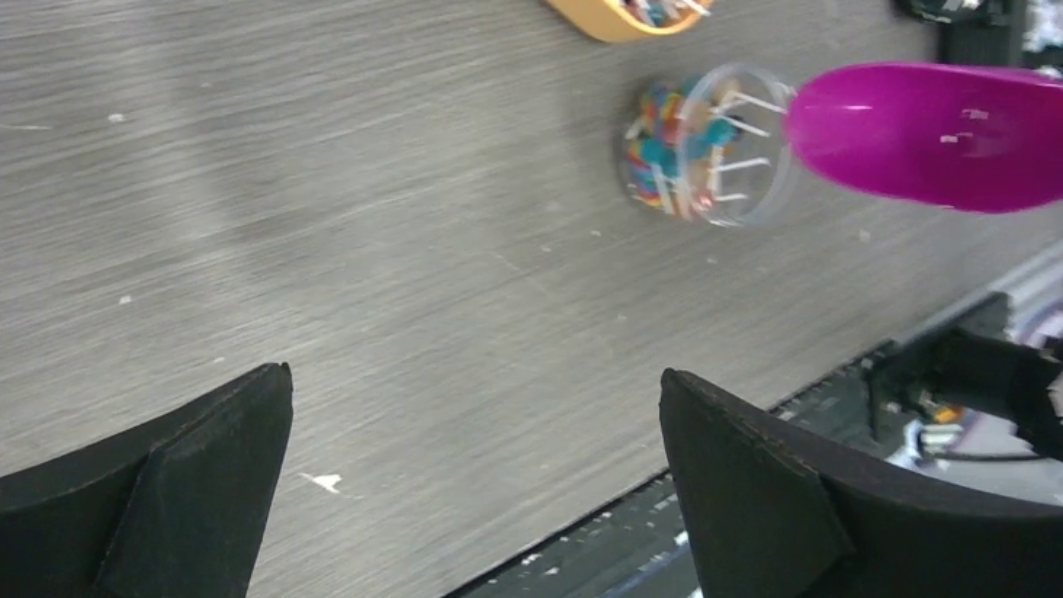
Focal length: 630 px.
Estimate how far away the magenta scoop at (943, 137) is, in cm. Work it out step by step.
Real size ≈ 6.0 cm
Opposite edges: (939, 205), (949, 66)
Apparent size = √((949 − 939)² + (205 − 66)²) = 139 px
Depth = focal length × real size / apparent size = 630 × 6.0 / 139 = 27.2 cm
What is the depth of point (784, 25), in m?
0.40
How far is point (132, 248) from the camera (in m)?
0.26
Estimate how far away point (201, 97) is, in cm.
25.8
